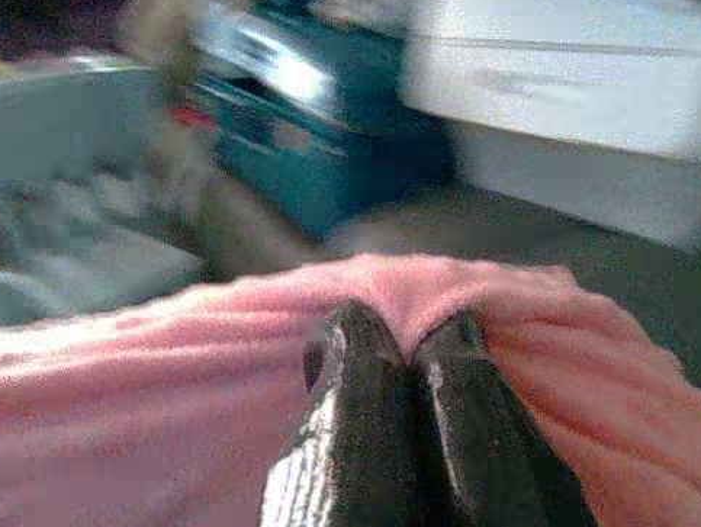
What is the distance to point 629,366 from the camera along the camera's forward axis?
0.12 m

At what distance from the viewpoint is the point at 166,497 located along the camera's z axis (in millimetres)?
96

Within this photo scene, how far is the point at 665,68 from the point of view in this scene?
0.55m

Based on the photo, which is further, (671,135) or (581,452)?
(671,135)

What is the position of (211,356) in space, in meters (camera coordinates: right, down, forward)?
(-0.027, 0.018, 0.112)

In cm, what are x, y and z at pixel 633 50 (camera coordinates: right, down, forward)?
(27.4, -20.6, 56.9)

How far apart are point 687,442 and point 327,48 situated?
2.818 ft

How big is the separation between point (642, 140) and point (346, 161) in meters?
0.42

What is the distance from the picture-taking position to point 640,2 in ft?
1.85

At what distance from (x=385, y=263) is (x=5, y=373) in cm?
7.6

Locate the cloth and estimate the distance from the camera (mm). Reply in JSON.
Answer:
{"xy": [102, 424], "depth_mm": 104}

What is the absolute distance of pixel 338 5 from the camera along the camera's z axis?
95.2 cm

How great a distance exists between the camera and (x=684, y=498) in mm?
95

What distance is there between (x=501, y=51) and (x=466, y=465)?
0.70 metres

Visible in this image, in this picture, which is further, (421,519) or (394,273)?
(394,273)

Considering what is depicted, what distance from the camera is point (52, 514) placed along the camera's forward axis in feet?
0.31

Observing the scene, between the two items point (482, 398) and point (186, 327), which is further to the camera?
point (186, 327)

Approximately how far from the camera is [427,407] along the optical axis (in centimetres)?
7.1
